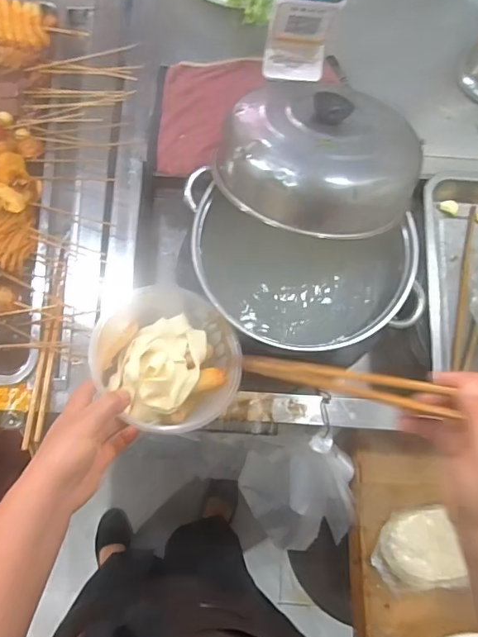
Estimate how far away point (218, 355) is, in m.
0.512
